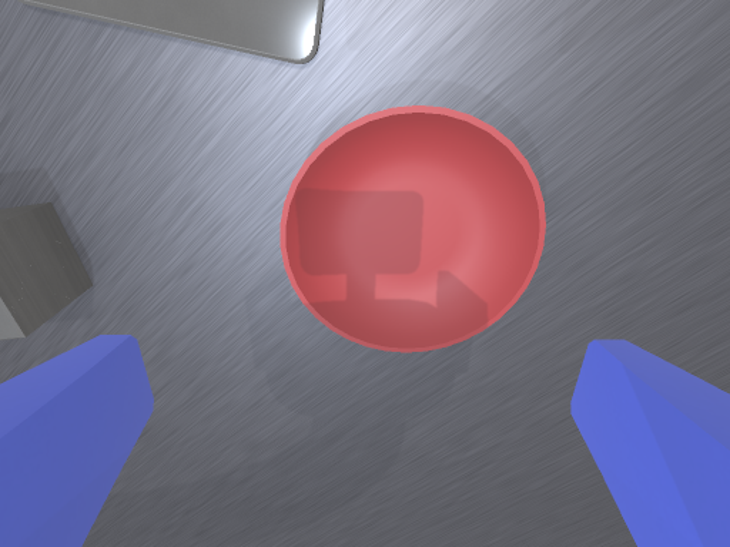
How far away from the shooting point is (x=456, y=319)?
9.48 inches

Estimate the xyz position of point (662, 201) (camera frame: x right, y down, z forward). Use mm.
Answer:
(166, -40, 224)

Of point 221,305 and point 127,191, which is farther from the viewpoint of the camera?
point 221,305

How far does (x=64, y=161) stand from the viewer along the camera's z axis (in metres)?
0.22

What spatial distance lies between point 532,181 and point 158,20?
188mm

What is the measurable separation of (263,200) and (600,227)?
0.638ft

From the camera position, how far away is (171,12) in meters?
0.18

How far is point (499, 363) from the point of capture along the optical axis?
27.8 centimetres

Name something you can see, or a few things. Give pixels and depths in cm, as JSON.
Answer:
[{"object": "bowl", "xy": [412, 228], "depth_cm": 22.9}, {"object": "block", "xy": [36, 269], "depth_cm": 21.4}]

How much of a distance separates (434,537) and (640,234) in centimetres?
31.4

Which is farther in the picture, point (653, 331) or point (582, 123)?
point (653, 331)

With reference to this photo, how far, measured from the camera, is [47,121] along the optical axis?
0.21 metres

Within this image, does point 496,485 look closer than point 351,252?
No

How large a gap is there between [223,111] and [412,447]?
270 millimetres

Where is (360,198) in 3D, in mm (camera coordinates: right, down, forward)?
(-3, -41, 222)

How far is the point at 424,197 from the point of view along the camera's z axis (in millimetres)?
221

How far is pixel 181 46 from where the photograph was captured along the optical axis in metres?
0.19

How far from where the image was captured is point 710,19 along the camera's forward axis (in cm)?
18.5
